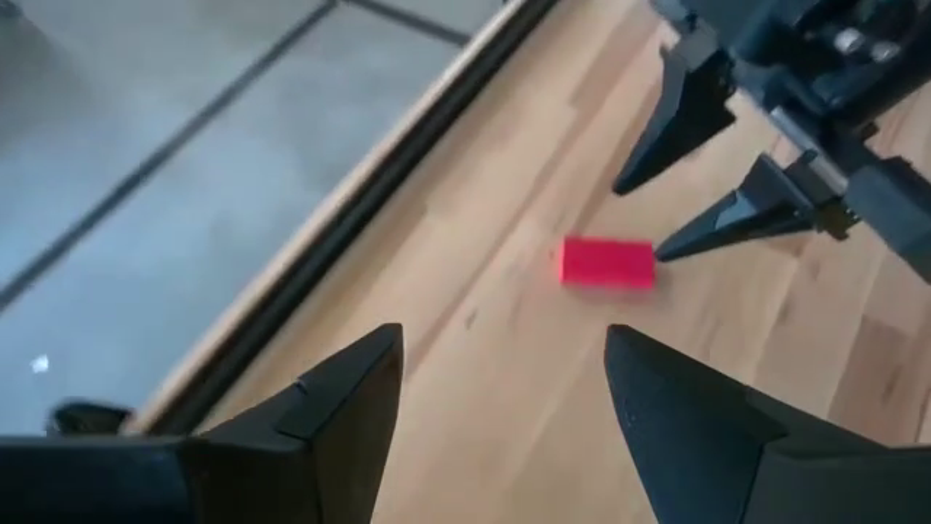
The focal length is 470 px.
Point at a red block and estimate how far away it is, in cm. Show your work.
Position in the image: (607, 262)
Edges: (558, 261), (657, 269)
Size in pixels = √((657 − 558)² + (269 − 261)²) = 99 px
True size ≈ 6.5 cm
Depth = focal length × true size / size in pixels = 470 × 6.5 / 99 = 30.9 cm
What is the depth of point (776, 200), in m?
0.219
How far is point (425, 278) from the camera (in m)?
0.338
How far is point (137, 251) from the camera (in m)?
1.454
